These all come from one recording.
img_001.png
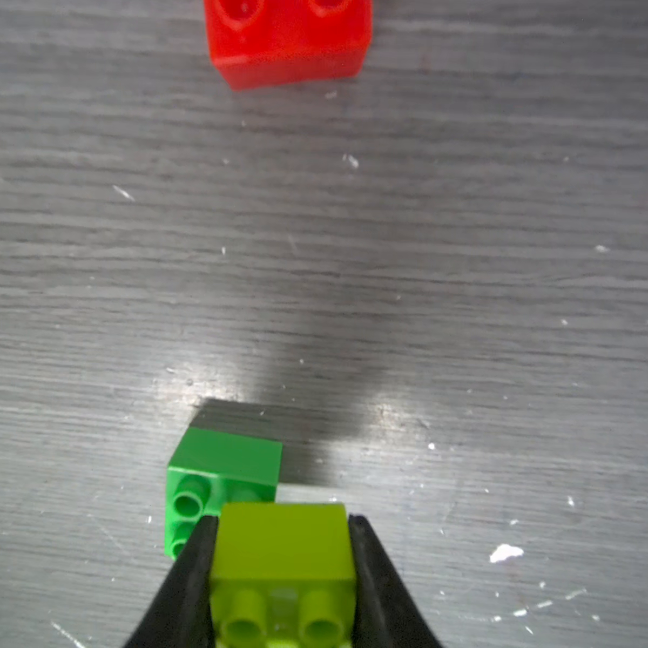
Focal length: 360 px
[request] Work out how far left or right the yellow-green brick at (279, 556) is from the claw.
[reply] 0.003 m to the left
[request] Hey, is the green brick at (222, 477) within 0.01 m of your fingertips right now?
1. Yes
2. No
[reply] 2
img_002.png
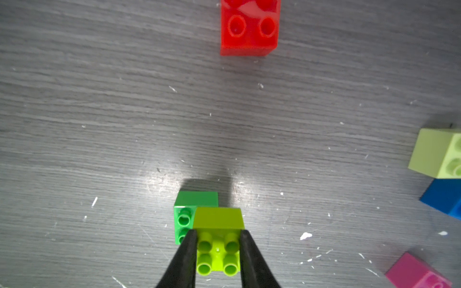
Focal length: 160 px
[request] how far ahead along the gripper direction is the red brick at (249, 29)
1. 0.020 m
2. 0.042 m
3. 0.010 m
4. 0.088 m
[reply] 2
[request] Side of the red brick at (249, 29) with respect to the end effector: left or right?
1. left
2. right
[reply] 2
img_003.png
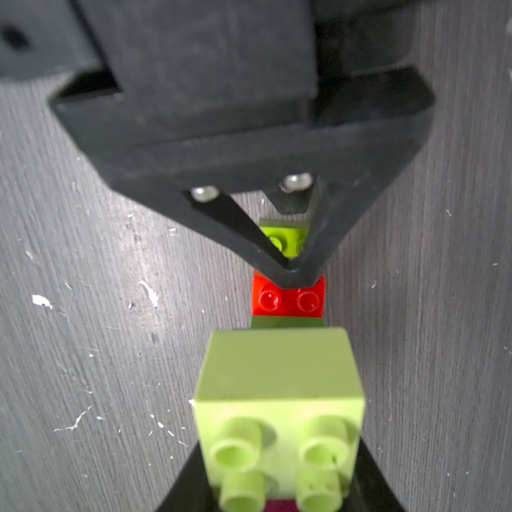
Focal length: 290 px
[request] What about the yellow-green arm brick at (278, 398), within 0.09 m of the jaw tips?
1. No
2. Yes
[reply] 2
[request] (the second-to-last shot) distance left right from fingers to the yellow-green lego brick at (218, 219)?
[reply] 0.003 m to the left
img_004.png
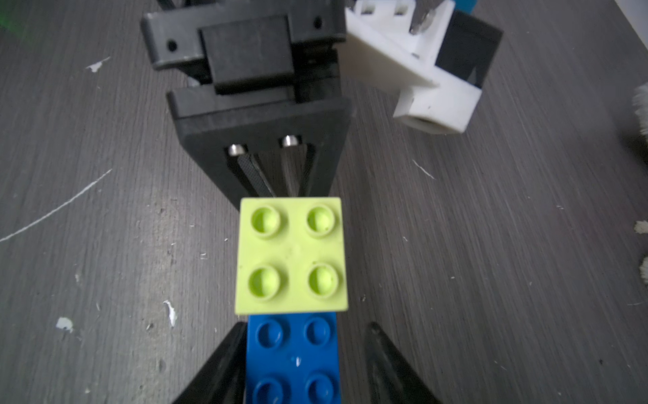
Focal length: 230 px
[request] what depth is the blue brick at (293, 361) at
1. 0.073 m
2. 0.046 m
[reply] 1
